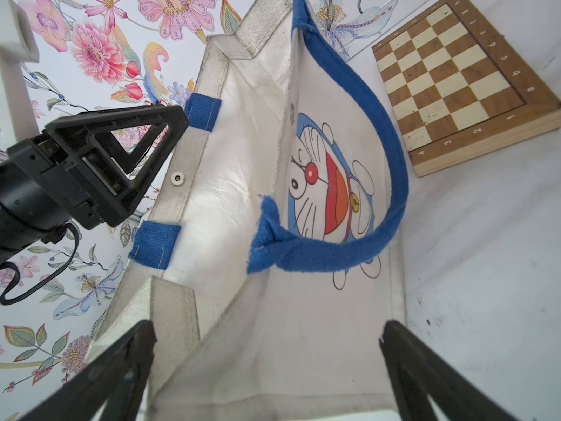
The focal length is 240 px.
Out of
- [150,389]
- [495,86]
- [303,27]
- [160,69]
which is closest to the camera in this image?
[150,389]

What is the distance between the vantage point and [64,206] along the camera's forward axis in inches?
6.05

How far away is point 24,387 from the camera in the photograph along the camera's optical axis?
572 millimetres

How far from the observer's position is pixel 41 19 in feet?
1.383

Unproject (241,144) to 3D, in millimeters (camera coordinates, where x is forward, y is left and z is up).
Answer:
(265, 46, 71)

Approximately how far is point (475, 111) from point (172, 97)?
23.05 inches

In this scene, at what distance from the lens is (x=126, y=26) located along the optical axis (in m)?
0.440

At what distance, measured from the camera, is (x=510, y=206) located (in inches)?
9.46

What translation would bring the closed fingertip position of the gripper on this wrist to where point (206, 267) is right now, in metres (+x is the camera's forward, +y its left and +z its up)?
(0.131, 0.068, -0.004)

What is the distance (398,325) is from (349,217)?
10.6cm

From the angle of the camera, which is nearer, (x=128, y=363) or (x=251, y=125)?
(x=128, y=363)

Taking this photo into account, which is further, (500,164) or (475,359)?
(500,164)

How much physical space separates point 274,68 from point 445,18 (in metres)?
0.263

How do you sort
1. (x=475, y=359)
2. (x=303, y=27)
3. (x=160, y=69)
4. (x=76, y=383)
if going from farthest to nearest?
(x=160, y=69) > (x=475, y=359) > (x=303, y=27) > (x=76, y=383)

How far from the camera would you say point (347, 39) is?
1.590 ft

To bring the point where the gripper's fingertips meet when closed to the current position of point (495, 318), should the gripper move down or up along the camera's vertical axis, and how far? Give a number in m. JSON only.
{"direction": "down", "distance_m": 0.039}

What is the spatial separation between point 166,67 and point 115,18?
0.112 metres

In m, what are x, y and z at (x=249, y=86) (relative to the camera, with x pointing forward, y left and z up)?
(0.275, 0.038, 0.139)

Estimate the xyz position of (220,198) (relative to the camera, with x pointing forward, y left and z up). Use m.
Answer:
(0.250, 0.066, 0.013)

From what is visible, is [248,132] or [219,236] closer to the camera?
[219,236]

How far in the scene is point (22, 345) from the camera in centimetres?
59.2

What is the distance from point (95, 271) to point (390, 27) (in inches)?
41.07

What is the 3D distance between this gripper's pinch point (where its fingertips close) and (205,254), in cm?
15.2

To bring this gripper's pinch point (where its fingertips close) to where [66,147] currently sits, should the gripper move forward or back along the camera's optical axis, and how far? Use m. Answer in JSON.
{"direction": "forward", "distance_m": 0.043}

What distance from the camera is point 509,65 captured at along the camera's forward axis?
10.06 inches

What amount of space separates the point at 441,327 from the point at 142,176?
0.967ft

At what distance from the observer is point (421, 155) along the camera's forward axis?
0.918 feet
